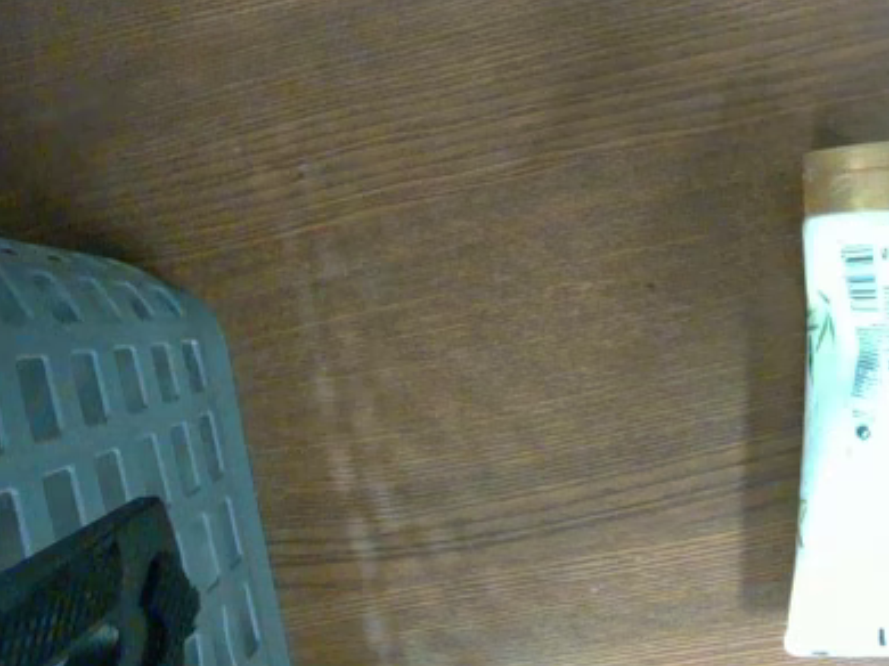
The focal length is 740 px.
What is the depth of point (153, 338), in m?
0.29
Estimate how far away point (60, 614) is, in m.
0.07
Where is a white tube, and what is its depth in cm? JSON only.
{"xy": [876, 457], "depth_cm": 29.7}
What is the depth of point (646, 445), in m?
0.34
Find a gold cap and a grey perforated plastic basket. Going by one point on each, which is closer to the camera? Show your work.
Gold cap: at (860, 179), depth ≈ 29.3 cm
Grey perforated plastic basket: at (26, 388), depth ≈ 21.4 cm
Comparison: 21.4 < 29.3
Closer: grey perforated plastic basket
